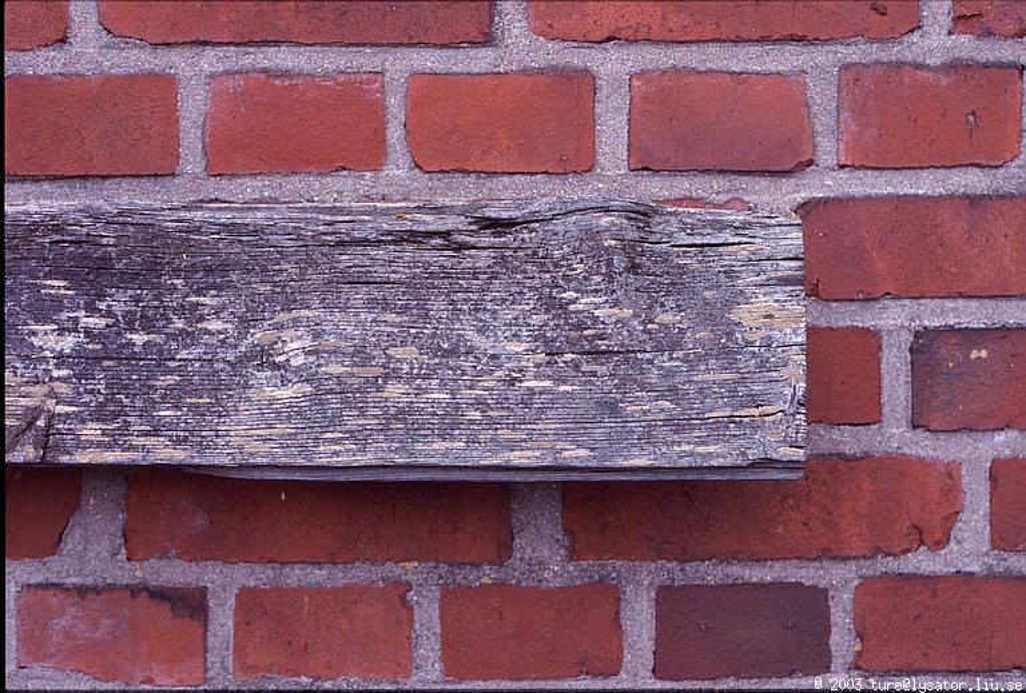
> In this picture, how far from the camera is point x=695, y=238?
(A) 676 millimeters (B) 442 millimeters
(A)
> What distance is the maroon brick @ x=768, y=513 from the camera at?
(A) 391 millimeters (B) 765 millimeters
(B)
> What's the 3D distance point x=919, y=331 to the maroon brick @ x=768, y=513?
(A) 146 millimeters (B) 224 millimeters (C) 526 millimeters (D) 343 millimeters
(A)
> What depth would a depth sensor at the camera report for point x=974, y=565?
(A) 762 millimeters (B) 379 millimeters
(A)
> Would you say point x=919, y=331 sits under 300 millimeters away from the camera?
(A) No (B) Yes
(A)
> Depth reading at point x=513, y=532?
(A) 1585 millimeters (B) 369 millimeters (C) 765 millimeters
(C)
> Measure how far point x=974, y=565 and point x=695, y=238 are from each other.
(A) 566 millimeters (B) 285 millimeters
(B)
